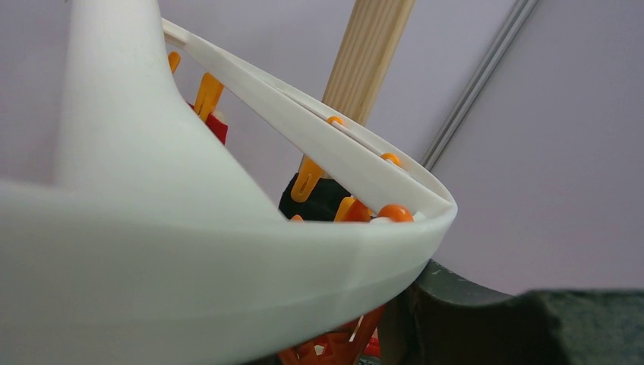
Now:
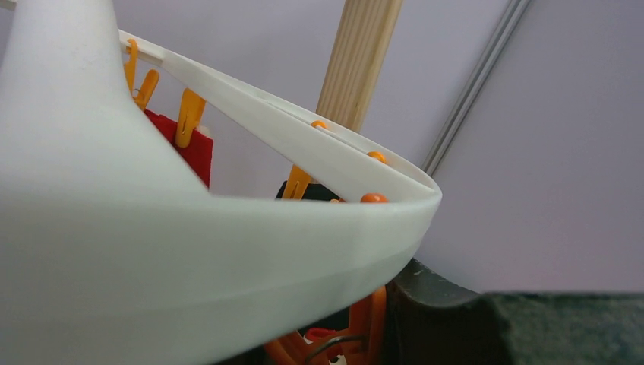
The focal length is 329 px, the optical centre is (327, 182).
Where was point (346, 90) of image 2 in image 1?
[352, 88]
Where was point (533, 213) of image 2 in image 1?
[522, 221]
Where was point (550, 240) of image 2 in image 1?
[537, 248]
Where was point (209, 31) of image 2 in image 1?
[212, 20]
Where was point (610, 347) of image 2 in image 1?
on the gripper
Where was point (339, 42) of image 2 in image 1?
[347, 39]
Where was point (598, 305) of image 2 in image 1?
on the gripper
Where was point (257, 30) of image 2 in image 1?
[261, 22]
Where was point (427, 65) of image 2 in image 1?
[426, 69]
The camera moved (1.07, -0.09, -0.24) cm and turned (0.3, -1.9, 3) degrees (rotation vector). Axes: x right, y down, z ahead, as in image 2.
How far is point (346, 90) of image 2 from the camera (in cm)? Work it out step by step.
Match in image 1: (352, 88)
Lens distortion: small
Without the rotation = (352, 88) rotated by (-0.3, 1.9, -3) degrees = (358, 88)
Shift in x = 358 - 346 = 12 px
Pixels from centre = 358 - 327 = 31 px
Depth = (focal length × move right - pixels from centre × move ahead) / shift = (329 × 1.07 - 31 × (-0.24)) / 12 = (352.03 - (-7.44)) / 12 = 359.47 / 12 = 30.0 cm
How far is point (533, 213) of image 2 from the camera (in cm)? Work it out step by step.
Match in image 1: (522, 221)
Lens distortion: small
Without the rotation = (522, 221) rotated by (-0.3, 1.9, -3) degrees = (539, 213)
Shift in x = 539 - 533 = 6 px, too small to triangulate
Estimated depth ≈ 67.6 cm
